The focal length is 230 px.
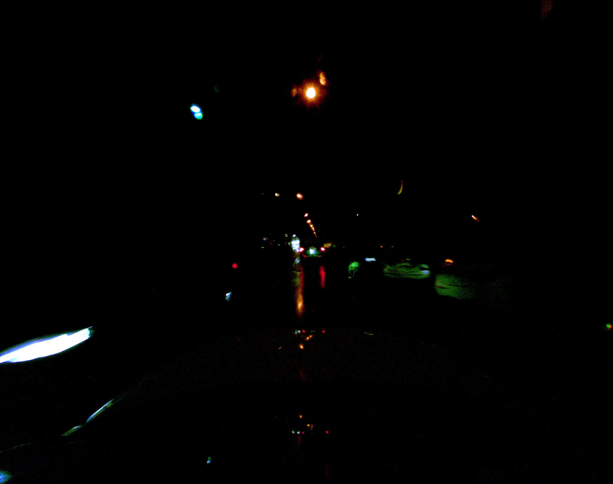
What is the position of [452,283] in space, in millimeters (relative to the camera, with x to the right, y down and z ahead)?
(2723, 821, 4402)

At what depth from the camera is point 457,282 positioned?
432 cm

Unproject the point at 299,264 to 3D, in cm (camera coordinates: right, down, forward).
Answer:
(-77, 151, 1497)

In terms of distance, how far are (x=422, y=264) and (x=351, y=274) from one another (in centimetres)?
302

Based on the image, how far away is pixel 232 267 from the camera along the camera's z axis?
6191 millimetres

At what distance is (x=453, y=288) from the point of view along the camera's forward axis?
4356 mm

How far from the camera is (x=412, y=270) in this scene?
661 cm

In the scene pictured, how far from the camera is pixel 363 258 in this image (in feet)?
32.6

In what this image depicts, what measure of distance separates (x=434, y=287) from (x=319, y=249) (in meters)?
12.7

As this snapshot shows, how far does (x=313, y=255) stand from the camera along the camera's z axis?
17169 millimetres

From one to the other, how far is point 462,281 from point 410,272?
2299 mm

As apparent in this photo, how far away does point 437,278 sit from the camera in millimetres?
4673

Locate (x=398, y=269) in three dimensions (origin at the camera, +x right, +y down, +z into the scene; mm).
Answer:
(2674, 860, 6992)

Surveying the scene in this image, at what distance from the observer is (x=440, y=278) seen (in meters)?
4.63

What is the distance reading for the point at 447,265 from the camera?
4514 mm
